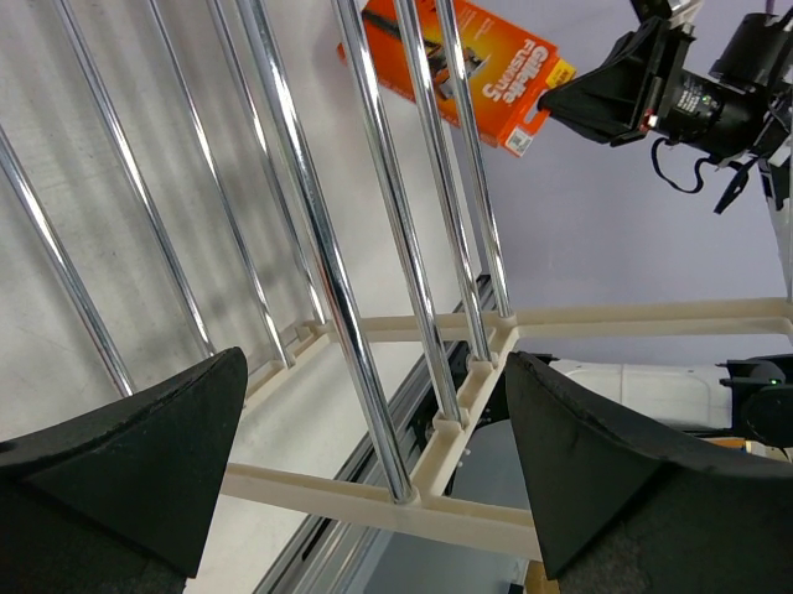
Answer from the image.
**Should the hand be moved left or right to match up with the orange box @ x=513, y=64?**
Right

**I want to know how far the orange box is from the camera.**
Around 42.6 cm

